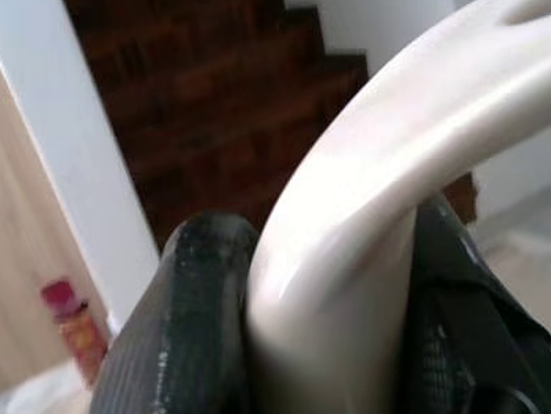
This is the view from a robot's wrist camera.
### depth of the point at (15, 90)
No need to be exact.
0.98 meters

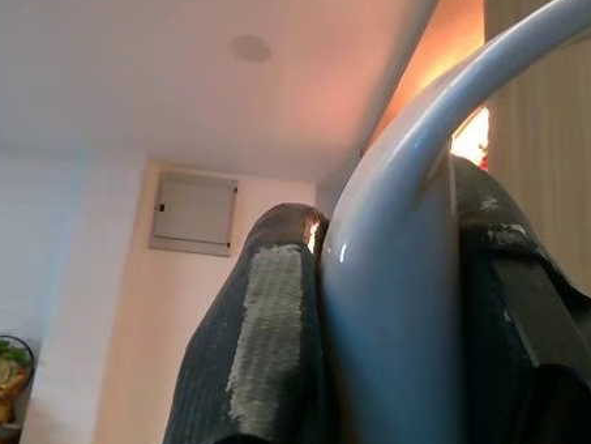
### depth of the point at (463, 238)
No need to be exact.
0.07 meters

